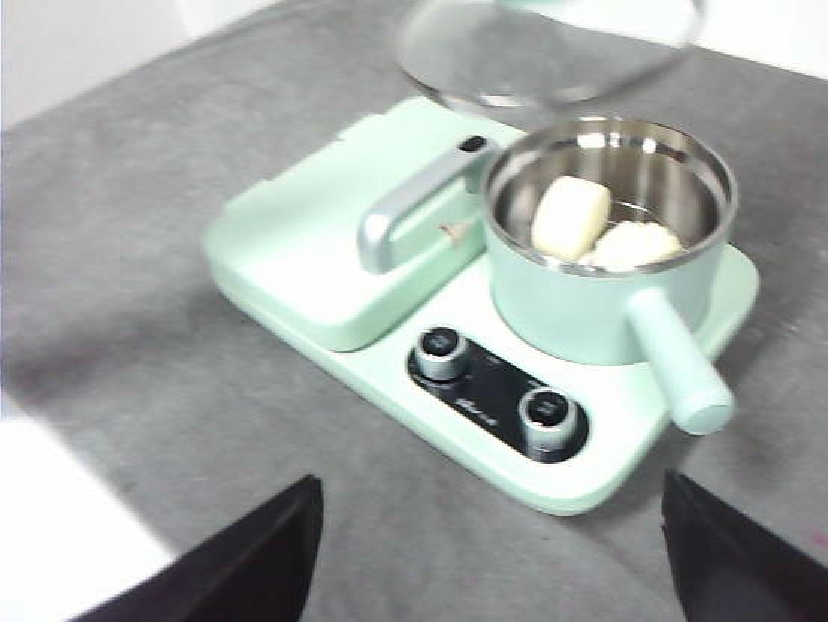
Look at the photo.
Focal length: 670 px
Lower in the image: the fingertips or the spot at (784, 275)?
the fingertips
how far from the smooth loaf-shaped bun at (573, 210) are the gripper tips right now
337 millimetres
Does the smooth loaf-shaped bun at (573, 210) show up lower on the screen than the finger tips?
no
